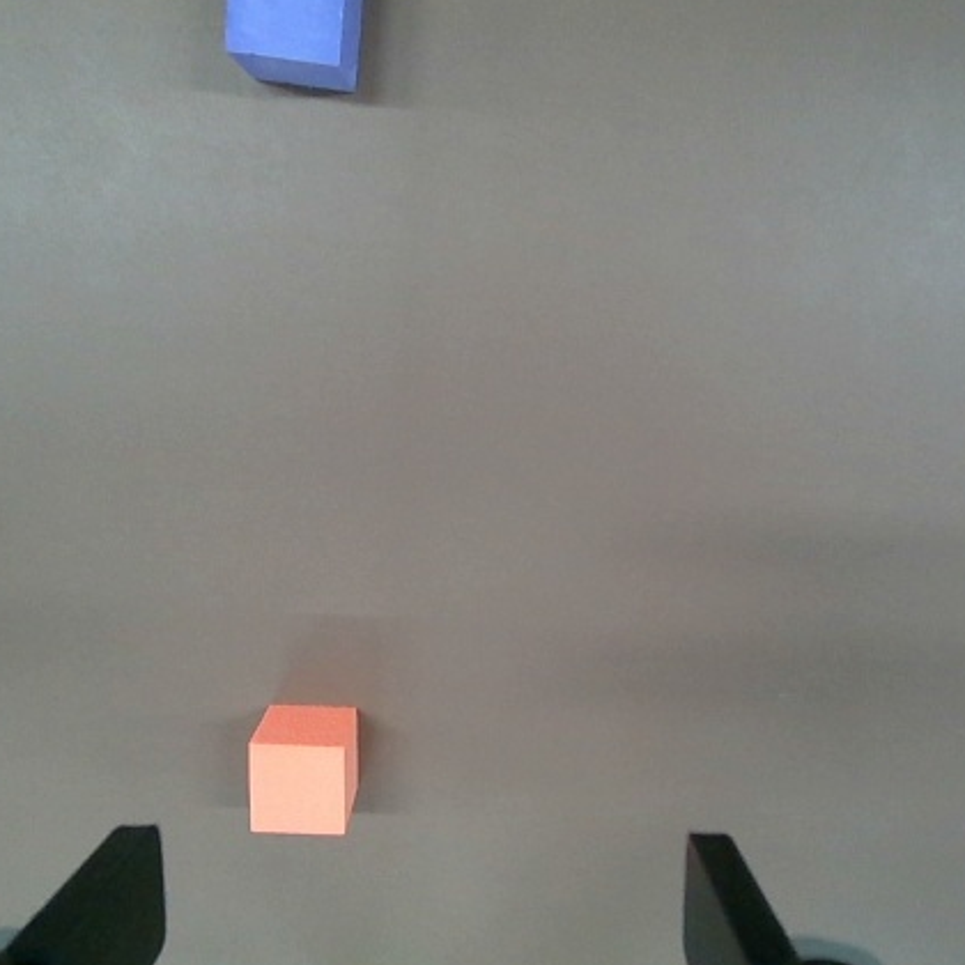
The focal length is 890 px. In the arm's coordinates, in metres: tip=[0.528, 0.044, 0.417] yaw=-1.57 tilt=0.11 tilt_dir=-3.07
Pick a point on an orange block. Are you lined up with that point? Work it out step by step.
Orange block: at (304, 745)
Where the gripper would land: (461, 473)
Gap right in the image ≈ -0.102 m
Gap up in the image ≈ -0.166 m
Image right, in the arm's axes = (cos(yaw), sin(yaw)) = (cos(-1.57), sin(-1.57)) = (0.001, -1.000)
Image up, in the arm's axes = (-sin(yaw), cos(yaw)) = (1.000, 0.001)
Move = gap right × image right + gap up × image up = -0.102 × (0.001, -1.000) + (-0.166) × (1.000, 0.001) = (-0.166, 0.102) m
Goal = tip + move = (0.528, 0.044) + (-0.166, 0.102) = (0.362, 0.146) m
Length of the move = √((-0.166)² + 0.102²) = 0.195 m
Lined up (within 0.02 m)? 0.195 ≥ 0.02, so no
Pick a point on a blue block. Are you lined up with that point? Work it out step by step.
Blue block: at (292, 21)
Where the gripper would land: (461, 473)
Gap right in the image ≈ -0.084 m
Gap up in the image ≈ 0.249 m
Image right, in the arm's axes = (cos(yaw), sin(yaw)) = (cos(-1.57), sin(-1.57)) = (0.001, -1.000)
Image up, in the arm's axes = (-sin(yaw), cos(yaw)) = (1.000, 0.001)
Move = gap right × image right + gap up × image up = -0.084 × (0.001, -1.000) + 0.249 × (1.000, 0.001) = (0.249, 0.084) m
Goal = tip + move = (0.528, 0.044) + (0.249, 0.084) = (0.777, 0.128) m
Length of the move = √(0.249² + 0.084²) = 0.263 m
Lined up (within 0.02 m)? 0.263 ≥ 0.02, so no
